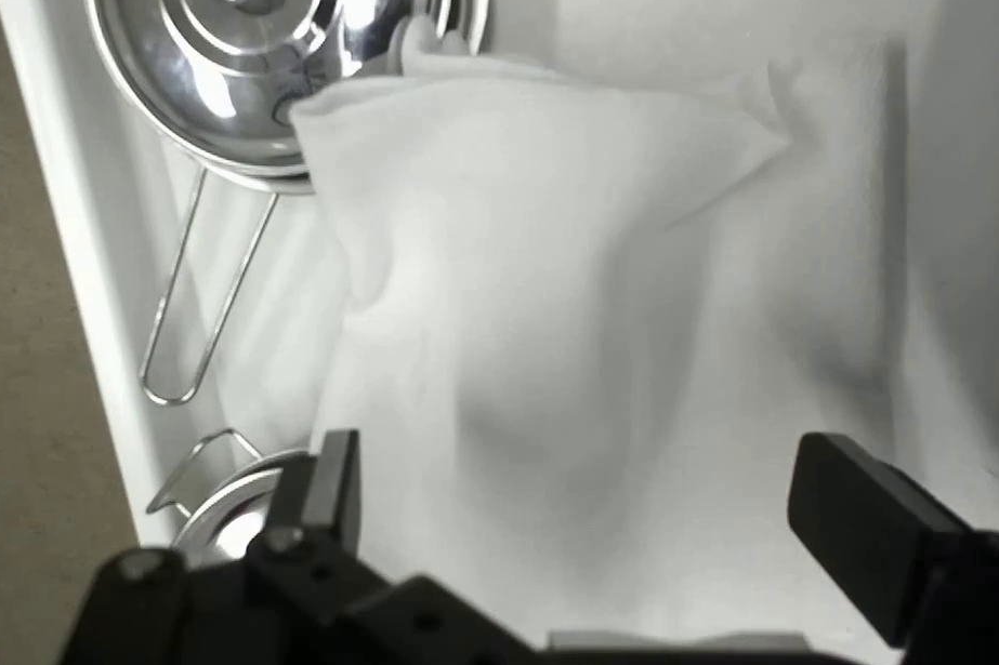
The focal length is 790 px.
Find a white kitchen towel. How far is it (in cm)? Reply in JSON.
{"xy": [617, 241], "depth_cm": 17.0}
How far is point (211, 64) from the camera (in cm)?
20.9
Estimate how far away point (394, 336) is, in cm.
18.4
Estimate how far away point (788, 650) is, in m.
0.09
